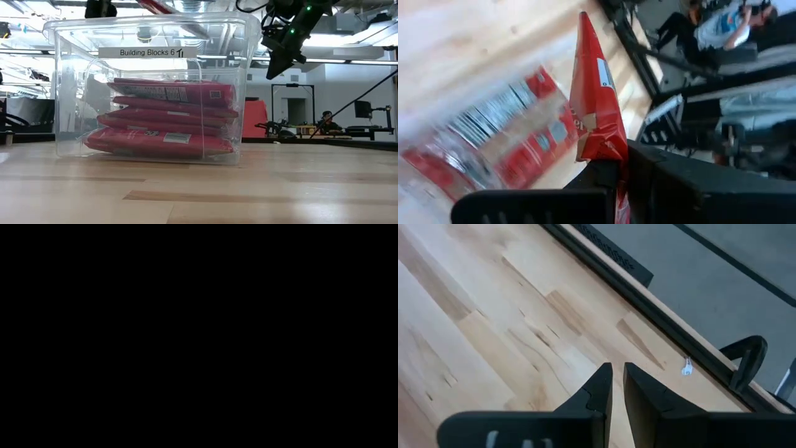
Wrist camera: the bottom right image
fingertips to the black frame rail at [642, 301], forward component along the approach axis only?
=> It's 9.3 inches.
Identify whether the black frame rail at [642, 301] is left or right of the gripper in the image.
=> Going by the photo, right.
